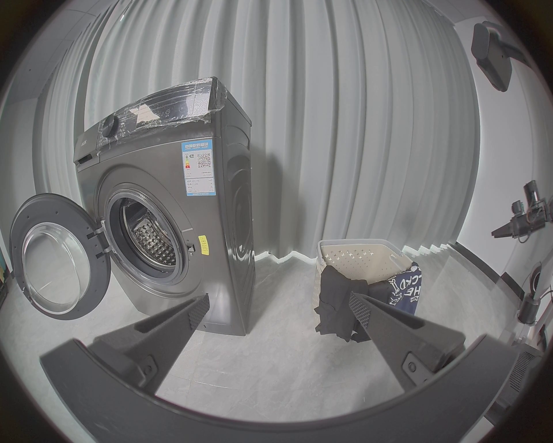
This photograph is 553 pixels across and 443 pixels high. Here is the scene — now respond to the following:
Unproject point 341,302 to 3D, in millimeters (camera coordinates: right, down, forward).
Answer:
(195, 240, 390)

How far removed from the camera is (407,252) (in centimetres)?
107.9

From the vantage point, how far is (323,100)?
2.122ft

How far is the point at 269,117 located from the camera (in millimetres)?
735

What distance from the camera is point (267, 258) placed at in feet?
3.519

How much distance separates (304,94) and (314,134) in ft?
0.818

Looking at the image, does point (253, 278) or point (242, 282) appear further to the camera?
point (253, 278)

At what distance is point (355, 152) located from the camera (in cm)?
74.3

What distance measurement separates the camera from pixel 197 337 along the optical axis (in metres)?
0.510

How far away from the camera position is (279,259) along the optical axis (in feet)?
3.453

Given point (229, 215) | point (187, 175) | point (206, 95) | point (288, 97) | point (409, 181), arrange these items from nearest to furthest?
point (206, 95) → point (187, 175) → point (229, 215) → point (288, 97) → point (409, 181)

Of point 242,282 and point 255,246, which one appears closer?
point 242,282

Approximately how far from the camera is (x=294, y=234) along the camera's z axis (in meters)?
1.036

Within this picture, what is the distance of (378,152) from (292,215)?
2.235ft

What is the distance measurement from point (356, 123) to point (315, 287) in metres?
0.892

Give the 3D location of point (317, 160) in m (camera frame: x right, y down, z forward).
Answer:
(0.237, -0.345, 0.799)

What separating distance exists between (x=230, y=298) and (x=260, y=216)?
58.9 cm

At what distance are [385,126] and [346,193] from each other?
49.8 cm

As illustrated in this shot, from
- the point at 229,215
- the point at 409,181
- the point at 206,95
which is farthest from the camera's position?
the point at 409,181

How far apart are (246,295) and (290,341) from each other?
278 millimetres

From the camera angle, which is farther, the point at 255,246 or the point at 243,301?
the point at 255,246

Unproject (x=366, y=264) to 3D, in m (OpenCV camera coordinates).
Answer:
(0.459, 0.217, 0.674)

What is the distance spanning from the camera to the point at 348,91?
0.629 metres
